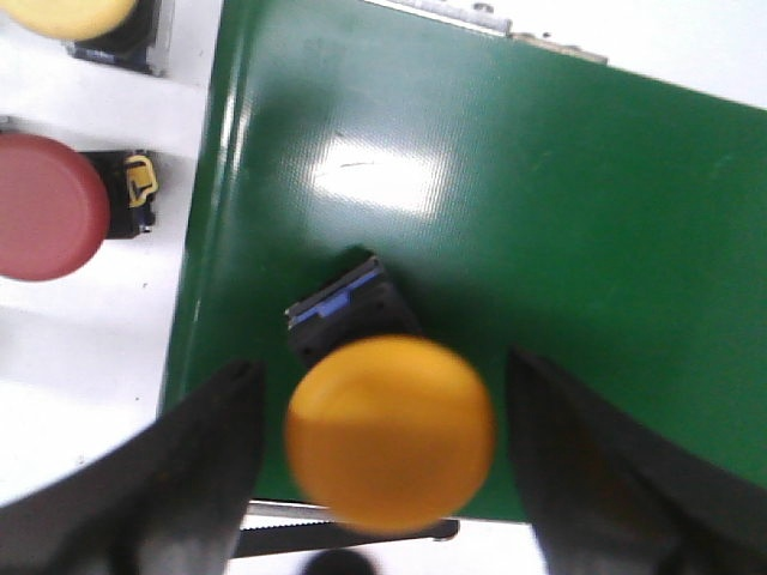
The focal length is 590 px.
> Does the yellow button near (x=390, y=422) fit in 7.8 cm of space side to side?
Yes
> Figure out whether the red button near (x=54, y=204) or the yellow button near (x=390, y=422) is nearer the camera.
I'd say the yellow button.
